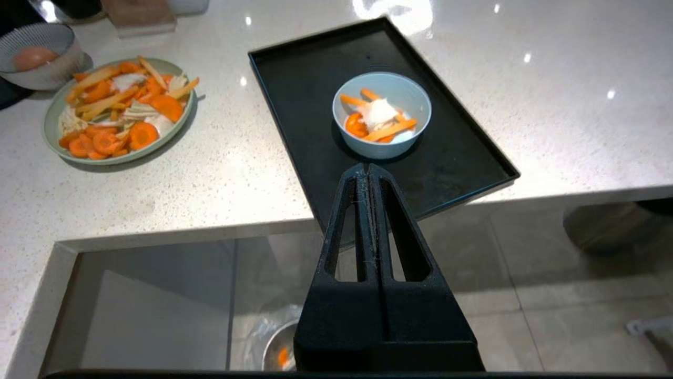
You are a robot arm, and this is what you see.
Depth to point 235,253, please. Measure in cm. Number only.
123.5
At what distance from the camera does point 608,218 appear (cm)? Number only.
110.7
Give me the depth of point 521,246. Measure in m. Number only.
1.255
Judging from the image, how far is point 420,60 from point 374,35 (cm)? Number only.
10.4
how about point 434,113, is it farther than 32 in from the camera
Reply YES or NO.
NO
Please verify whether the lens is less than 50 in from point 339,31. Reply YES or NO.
YES
